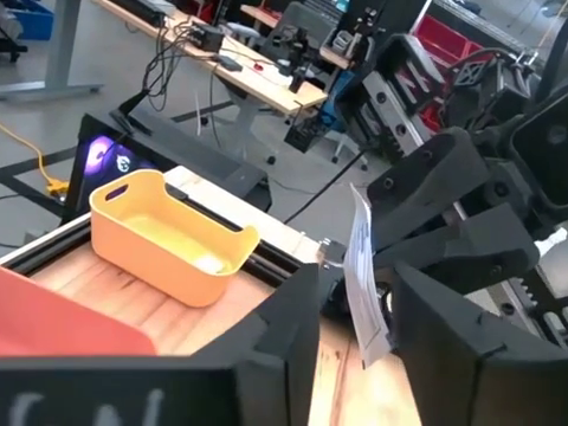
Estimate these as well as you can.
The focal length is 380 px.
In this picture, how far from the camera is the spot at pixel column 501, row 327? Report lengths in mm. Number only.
64

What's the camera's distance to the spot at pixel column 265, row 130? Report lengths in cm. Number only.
359.7

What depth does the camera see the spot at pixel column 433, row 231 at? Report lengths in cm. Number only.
14.9

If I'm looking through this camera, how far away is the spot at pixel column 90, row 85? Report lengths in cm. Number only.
273.3

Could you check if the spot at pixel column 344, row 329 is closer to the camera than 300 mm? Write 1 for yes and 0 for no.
0

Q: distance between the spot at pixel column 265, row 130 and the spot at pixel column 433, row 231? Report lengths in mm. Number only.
3539

